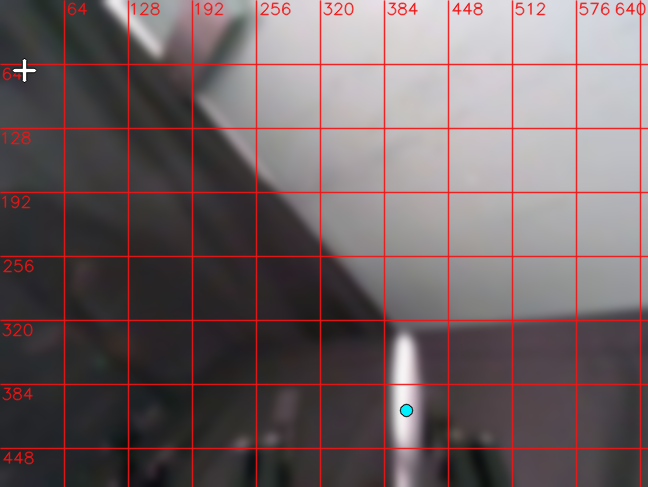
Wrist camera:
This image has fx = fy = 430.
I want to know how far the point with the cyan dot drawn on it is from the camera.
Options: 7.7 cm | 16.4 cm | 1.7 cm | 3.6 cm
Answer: 16.4 cm
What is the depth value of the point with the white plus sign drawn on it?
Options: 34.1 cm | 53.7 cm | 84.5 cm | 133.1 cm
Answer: 84.5 cm
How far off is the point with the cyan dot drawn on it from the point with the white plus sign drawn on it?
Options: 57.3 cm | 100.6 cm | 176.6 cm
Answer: 100.6 cm
